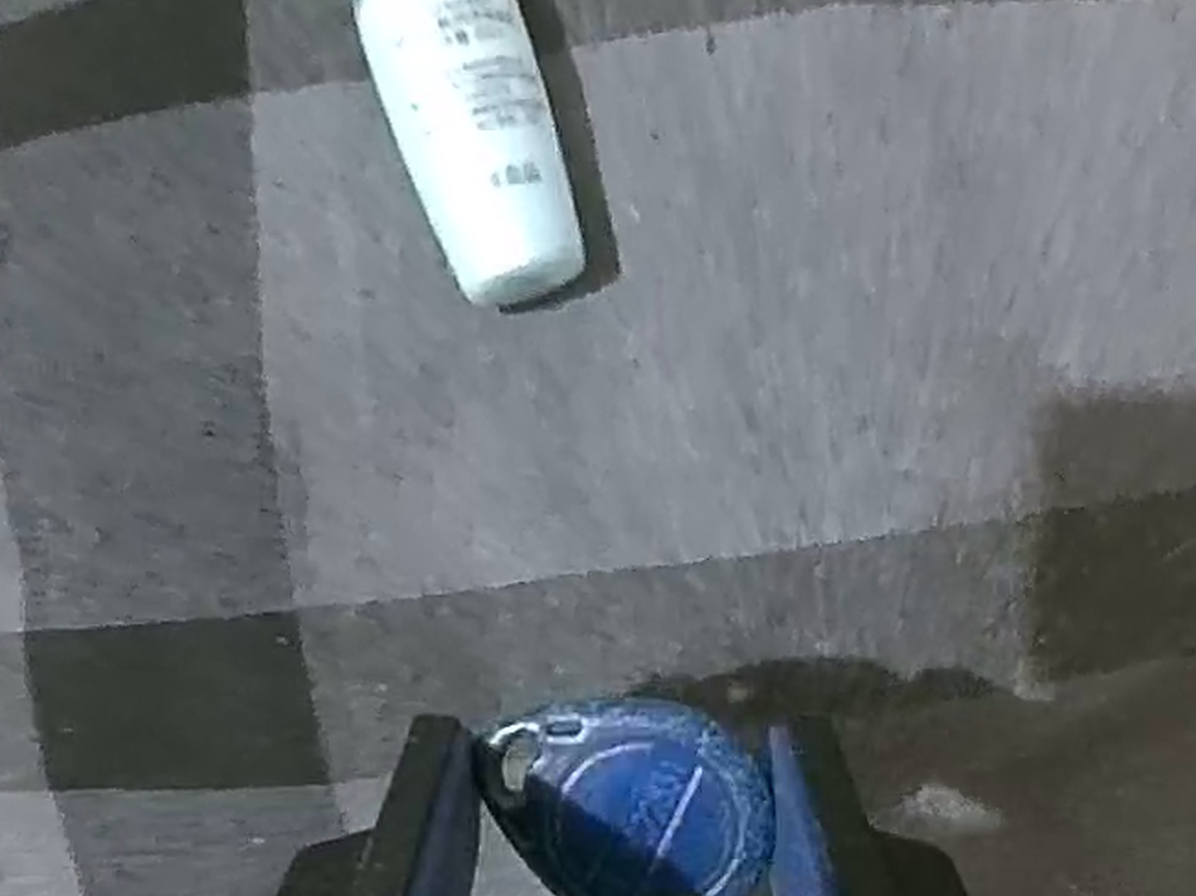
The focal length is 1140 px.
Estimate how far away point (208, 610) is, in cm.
17.1
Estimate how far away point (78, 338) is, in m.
0.176
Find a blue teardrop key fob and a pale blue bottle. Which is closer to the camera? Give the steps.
Blue teardrop key fob: at (645, 812), depth ~ 11.4 cm
Pale blue bottle: at (462, 68), depth ~ 16.3 cm
Depths: 11.4 < 16.3
Closer to the camera: blue teardrop key fob
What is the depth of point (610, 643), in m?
0.170
